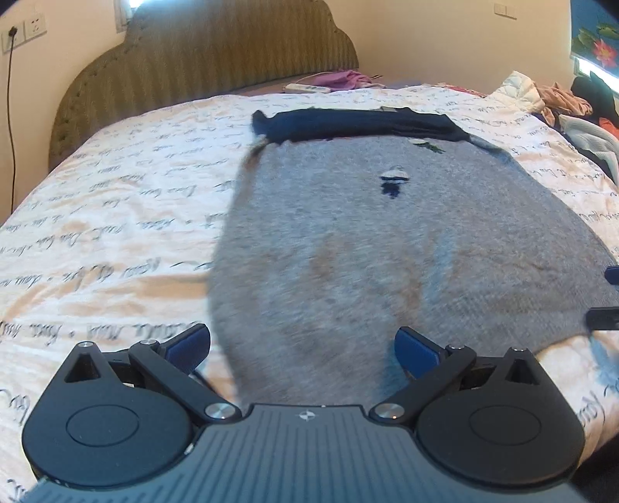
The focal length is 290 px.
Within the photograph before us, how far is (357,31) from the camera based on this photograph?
1728 millimetres

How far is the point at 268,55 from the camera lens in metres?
1.185

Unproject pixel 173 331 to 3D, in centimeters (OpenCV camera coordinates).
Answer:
(-8.4, 4.4, 16.6)

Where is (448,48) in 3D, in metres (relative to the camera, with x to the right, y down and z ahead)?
(1.030, -1.529, 1.462)

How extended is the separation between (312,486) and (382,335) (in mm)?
125

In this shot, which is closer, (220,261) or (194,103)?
(220,261)

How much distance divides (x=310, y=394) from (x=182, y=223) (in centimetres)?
19.8

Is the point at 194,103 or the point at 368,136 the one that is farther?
the point at 194,103

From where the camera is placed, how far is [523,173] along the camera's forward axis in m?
0.322

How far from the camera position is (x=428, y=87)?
76.6 cm

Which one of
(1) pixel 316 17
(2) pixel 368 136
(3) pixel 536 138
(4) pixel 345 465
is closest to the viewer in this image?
(4) pixel 345 465

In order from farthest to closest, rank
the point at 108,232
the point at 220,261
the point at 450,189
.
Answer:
1. the point at 450,189
2. the point at 108,232
3. the point at 220,261

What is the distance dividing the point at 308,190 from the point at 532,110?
2.869ft

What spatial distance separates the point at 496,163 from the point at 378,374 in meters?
0.398

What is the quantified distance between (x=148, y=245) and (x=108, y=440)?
0.220 meters

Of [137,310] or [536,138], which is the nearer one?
[137,310]

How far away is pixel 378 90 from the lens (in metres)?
0.717

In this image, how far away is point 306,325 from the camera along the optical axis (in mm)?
166

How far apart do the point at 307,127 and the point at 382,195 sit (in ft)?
0.709

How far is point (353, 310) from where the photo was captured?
0.564 ft

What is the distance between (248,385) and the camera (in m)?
0.139

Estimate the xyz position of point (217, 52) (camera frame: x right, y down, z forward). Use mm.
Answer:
(-373, -893, 955)

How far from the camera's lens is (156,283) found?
0.641 ft
